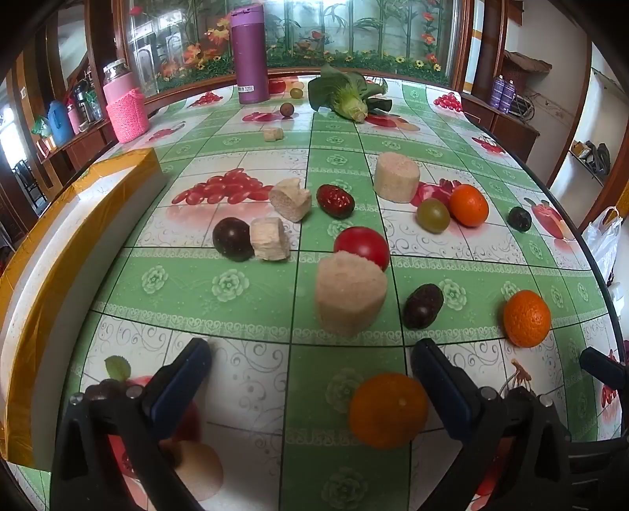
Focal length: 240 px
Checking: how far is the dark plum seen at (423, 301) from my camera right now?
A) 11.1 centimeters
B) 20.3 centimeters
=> A
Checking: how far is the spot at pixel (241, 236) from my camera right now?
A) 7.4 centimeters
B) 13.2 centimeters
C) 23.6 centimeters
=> B
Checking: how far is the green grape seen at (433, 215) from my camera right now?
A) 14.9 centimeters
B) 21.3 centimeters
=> A
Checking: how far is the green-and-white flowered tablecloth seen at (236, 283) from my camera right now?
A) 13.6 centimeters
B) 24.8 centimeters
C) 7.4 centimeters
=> A
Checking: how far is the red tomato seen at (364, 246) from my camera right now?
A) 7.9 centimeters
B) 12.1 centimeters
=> B
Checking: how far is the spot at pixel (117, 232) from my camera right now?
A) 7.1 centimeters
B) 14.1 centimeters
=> B
